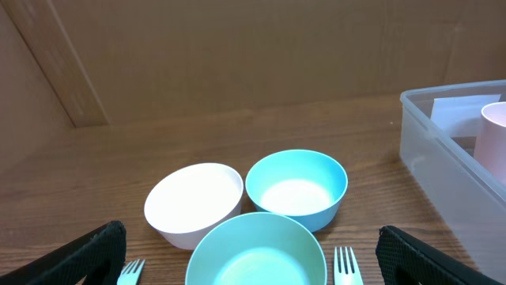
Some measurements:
what's the in-plane offset to the fork at pixel <345, 273> from the tool tip's line
Report lengths in inches.
=> 3.4 right / 5.7 down
what's the side-to-side gap from the fingers to the pink cup at pixel <491, 139>
Report lengths in inches.
=> 10.5 right
from the fingertips, is the teal cup at pixel <297, 178> under 19 inches away
=> yes
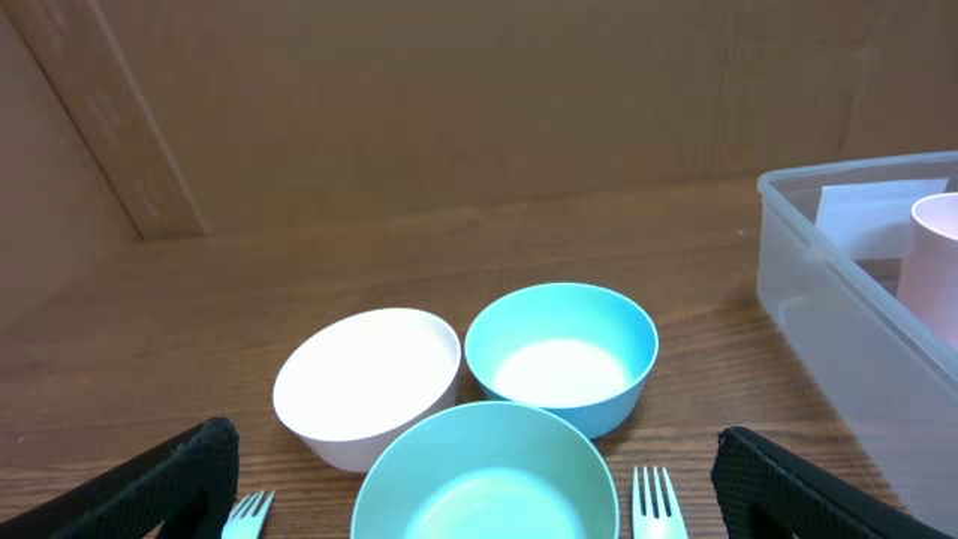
what's the in-plane offset to the green bowl at pixel <494, 472> from the tool tip's line
Report lengths in inches.
=> 0.3 right / 5.9 down
what's the side-to-side gap from the fingers to the teal cup at pixel <563, 337>
Report lengths in inches.
=> 2.5 right
from the fingertips, is the fork at pixel <247, 515> under 15 inches away
=> yes
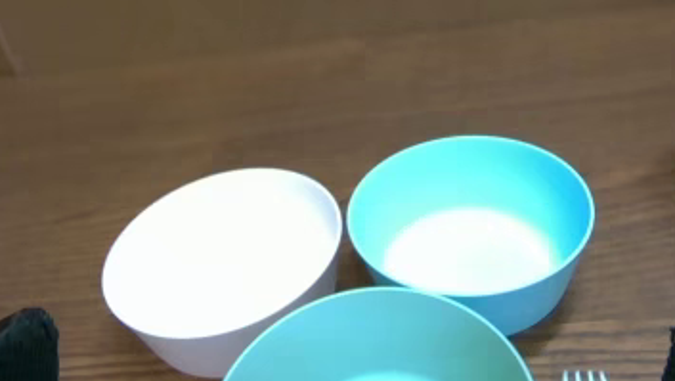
what's the in-plane offset to the green bowl at pixel <385, 378> from the tool tip's line
Report lengths in inches.
=> 0.3 right / 5.9 down
what's the side-to-side gap from the fingers to the teal cup at pixel <473, 205>
Report lengths in inches.
=> 2.5 right
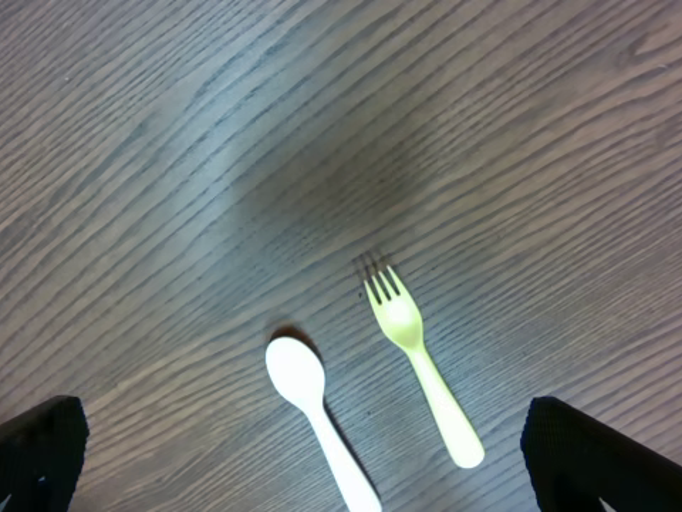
what's the side-to-side gap from the fingers to the fork at pixel <397, 313>
Report lengths in inches.
=> 2.3 right
